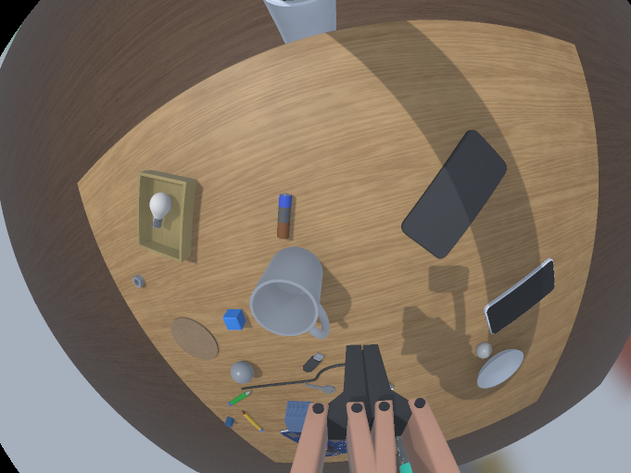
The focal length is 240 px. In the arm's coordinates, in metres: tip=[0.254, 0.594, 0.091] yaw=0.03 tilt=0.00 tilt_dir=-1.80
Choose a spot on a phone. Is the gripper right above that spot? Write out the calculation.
Phone: pixel (455, 195)
Where the gripper would land: (348, 245)
Error right in the picture ≈ 0.126 m
Error up in the picture ≈ 0.066 m
Picture right, in the arm's axes = (cos(yaw), sin(yaw)) = (cos(0.03), sin(0.03)) = (1.000, 0.030)
Picture up, in the arm's axes = (-sin(yaw), cos(yaw)) = (-0.030, 1.000)
Move = error right × picture right + error up × picture up = 0.126 × (1.000, 0.030) + 0.066 × (-0.030, 1.000) = (0.124, 0.070) m
New position = tip + move = (0.254, 0.594) + (0.124, 0.070) = (0.378, 0.664) m
Length of the move = √(0.124² + 0.070²) = 0.142 m
Lined up (within 0.02 m)? 0.142 ≥ 0.02, so no
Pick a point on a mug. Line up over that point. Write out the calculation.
Mug: pixel (288, 300)
Where the gripper would land: (348, 245)
Error right in the picture ≈ -0.073 m
Error up in the picture ≈ -0.067 m
Picture right, in the arm's axes = (cos(yaw), sin(yaw)) = (cos(0.03), sin(0.03)) = (1.000, 0.030)
Picture up, in the arm's axes = (-sin(yaw), cos(yaw)) = (-0.030, 1.000)
Move = error right × picture right + error up × picture up = -0.073 × (1.000, 0.030) + (-0.067) × (-0.030, 1.000) = (-0.071, -0.069) m
New position = tip + move = (0.254, 0.594) + (-0.071, -0.069) = (0.183, 0.525) m
Length of the move = √((-0.071)² + (-0.069)²) = 0.099 m
Lined up already (within 0.02 m)? 0.099 ≥ 0.02, so no
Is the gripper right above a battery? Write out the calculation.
Battery: pixel (283, 216)
Where the gripper would land: (348, 245)
Error right in the picture ≈ -0.072 m
Error up in the picture ≈ 0.039 m
Picture right, in the arm's axes = (cos(yaw), sin(yaw)) = (cos(0.03), sin(0.03)) = (1.000, 0.030)
Picture up, in the arm's axes = (-sin(yaw), cos(yaw)) = (-0.030, 1.000)
Move = error right × picture right + error up × picture up = -0.072 × (1.000, 0.030) + 0.039 × (-0.030, 1.000) = (-0.073, 0.037) m
New position = tip + move = (0.254, 0.594) + (-0.073, 0.037) = (0.181, 0.631) m
Length of the move = √((-0.073)² + 0.037²) = 0.082 m
Lined up (within 0.02 m)? 0.082 ≥ 0.02, so no
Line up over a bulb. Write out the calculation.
Bulb: pixel (159, 207)
Where the gripper would land: (348, 245)
Error right in the picture ≈ -0.229 m
Error up in the picture ≈ 0.061 m
Picture right, in the arm's axes = (cos(yaw), sin(yaw)) = (cos(0.03), sin(0.03)) = (1.000, 0.030)
Picture up, in the arm's axes = (-sin(yaw), cos(yaw)) = (-0.030, 1.000)
Move = error right × picture right + error up × picture up = -0.229 × (1.000, 0.030) + 0.061 × (-0.030, 1.000) = (-0.231, 0.054) m
New position = tip + move = (0.254, 0.594) + (-0.231, 0.054) = (0.023, 0.648) m
Length of the move = √((-0.231)² + 0.054²) = 0.237 m
Lined up already (within 0.02 m)? 0.237 ≥ 0.02, so no
